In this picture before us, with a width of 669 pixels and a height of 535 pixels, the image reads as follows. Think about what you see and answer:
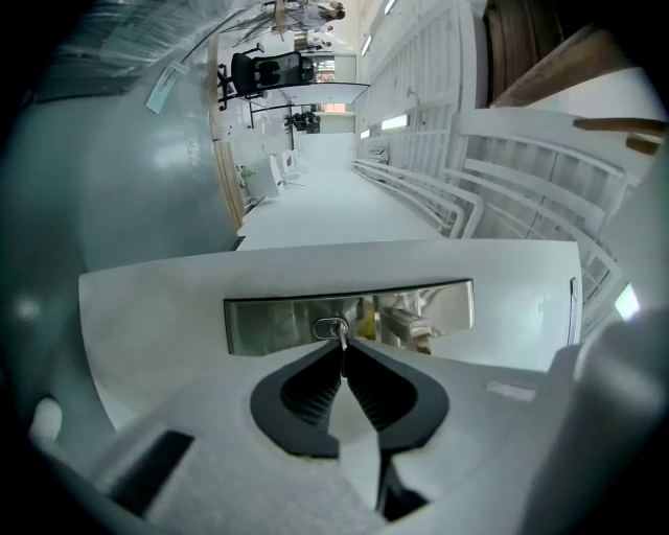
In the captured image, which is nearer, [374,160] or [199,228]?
[199,228]

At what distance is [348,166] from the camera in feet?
13.646

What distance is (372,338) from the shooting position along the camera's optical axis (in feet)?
0.510

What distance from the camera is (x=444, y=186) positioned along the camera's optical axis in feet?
4.605

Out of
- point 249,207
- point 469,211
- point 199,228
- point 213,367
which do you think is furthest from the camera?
point 249,207

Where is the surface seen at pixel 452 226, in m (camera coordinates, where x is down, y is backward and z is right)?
(-0.403, -1.349, 1.144)

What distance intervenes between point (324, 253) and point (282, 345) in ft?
0.353

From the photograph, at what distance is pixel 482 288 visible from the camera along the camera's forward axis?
187 millimetres

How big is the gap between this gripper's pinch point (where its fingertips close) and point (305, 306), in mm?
61

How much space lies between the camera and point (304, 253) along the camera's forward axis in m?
0.166

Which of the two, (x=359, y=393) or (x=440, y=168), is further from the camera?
(x=440, y=168)

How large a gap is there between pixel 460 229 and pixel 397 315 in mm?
1624

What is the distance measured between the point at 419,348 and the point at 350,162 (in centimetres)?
513.5

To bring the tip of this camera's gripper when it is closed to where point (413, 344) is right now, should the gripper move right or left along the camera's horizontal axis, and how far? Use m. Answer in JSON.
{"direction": "right", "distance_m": 0.060}

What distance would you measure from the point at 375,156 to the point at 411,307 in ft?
14.540

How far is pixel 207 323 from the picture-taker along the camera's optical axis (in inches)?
6.15

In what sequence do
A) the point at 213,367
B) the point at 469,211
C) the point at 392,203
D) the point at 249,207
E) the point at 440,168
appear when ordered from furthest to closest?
the point at 392,203, the point at 249,207, the point at 440,168, the point at 469,211, the point at 213,367

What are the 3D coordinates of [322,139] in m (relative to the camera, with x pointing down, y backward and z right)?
(-3.823, -3.981, -0.444)

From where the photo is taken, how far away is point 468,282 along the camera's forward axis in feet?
0.589

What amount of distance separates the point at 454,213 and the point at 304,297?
176.3 centimetres

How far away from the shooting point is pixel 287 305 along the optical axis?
15.3cm

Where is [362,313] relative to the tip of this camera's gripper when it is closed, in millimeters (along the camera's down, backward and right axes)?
(-5, -47, 17)

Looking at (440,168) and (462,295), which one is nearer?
(462,295)

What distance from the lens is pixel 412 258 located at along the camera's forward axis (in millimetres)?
175

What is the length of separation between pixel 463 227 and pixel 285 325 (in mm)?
1682

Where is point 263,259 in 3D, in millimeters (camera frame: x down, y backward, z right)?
(-7, -162, -80)

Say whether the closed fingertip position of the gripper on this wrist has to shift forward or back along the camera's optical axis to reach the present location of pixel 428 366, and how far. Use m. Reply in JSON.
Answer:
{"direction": "back", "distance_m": 0.047}
